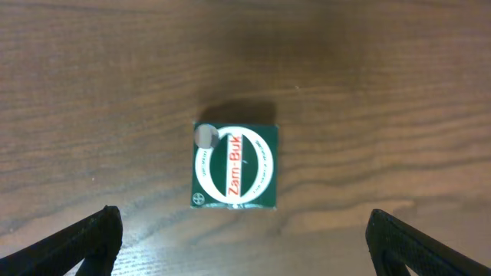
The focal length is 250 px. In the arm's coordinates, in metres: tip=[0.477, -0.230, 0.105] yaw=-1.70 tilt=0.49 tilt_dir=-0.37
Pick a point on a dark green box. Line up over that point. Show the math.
Dark green box: at (234, 167)
Where the gripper would land: (229, 190)
Error right in the image: about 0.003 m
Error up in the image: about 0.017 m
Image right, in the arm's axes = (cos(yaw), sin(yaw)) = (cos(-1.70), sin(-1.70)) = (-0.129, -0.992)
Image up, in the arm's axes = (-sin(yaw), cos(yaw)) = (0.992, -0.129)
Move = error right * image right + error up * image up = 0.003 * (-0.129, -0.992) + 0.017 * (0.992, -0.129) = (0.016, -0.005) m
Target = tip + move = (0.477, -0.230) + (0.016, -0.005) = (0.493, -0.235) m
Length of the move = sqrt(0.016^2 + (-0.005)^2) = 0.017 m
Lined up before the move (within 0.02 m)? 0.017 < 0.02, so yes
